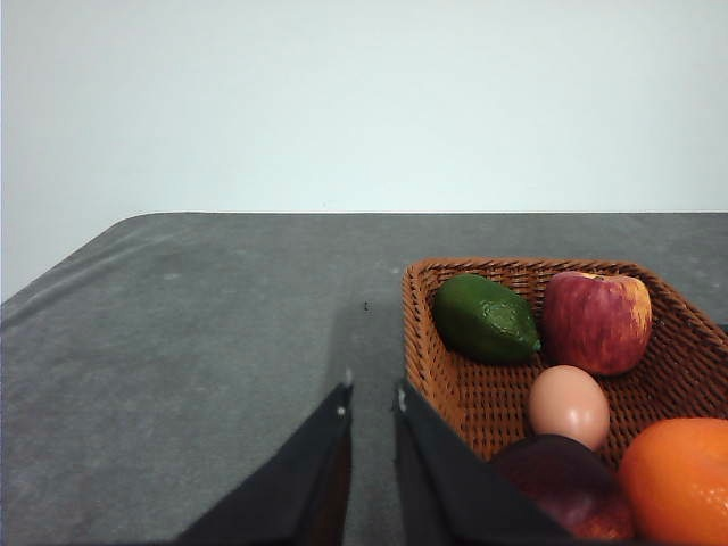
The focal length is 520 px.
To grasp the green fruit near (484,321), the gripper must open about 57 millimetres.
Taking its longest dimension, the green fruit near (484,321) measures about 81 millimetres.
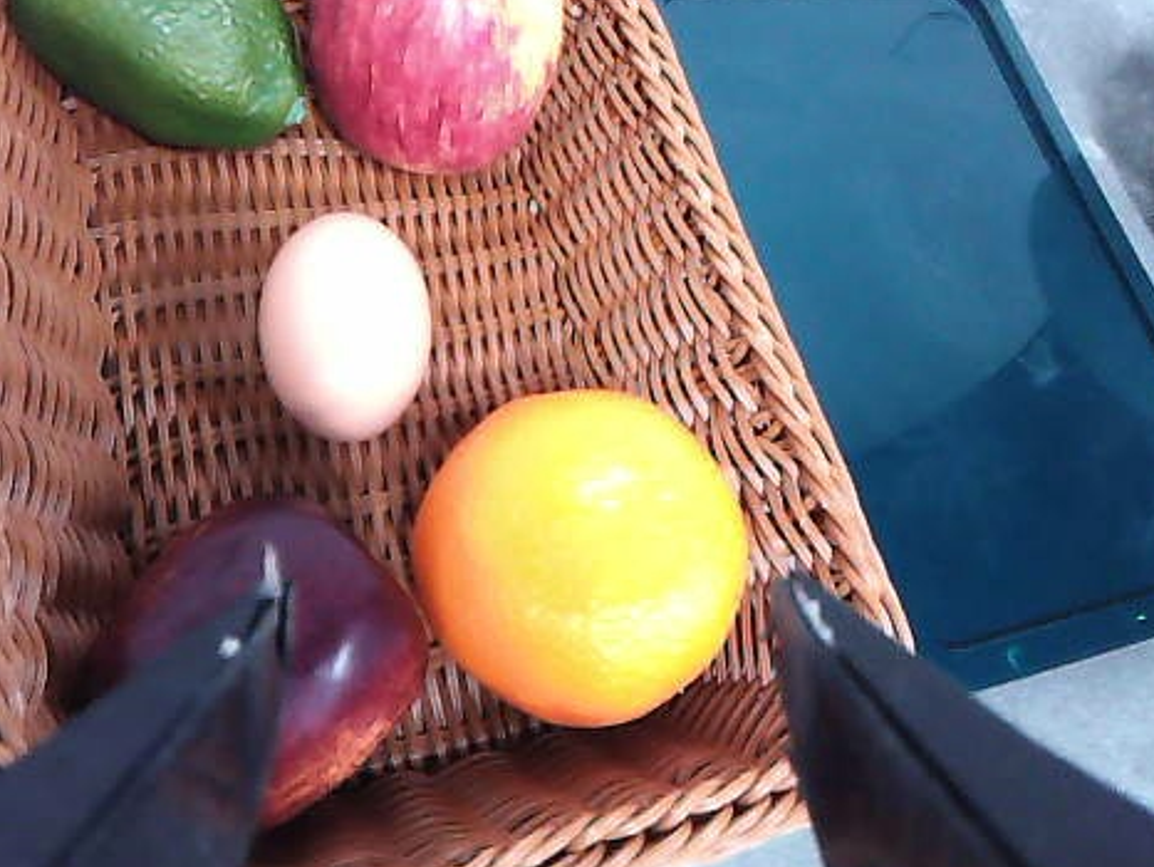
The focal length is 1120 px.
To grasp the egg near (345,303), the gripper must open about 42 millimetres.
